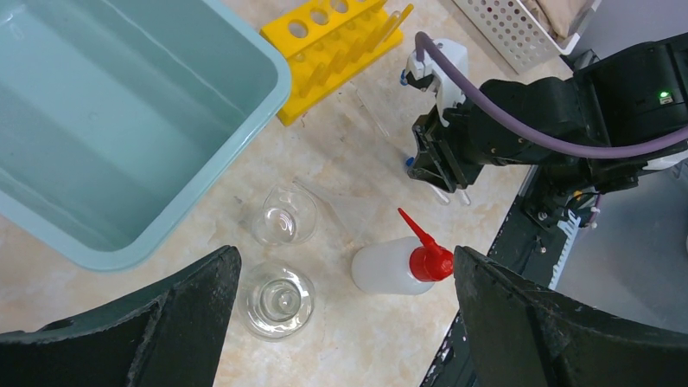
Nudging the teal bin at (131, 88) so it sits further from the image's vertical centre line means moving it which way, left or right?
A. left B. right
A
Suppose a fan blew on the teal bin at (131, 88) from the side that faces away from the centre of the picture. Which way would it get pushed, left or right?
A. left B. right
B
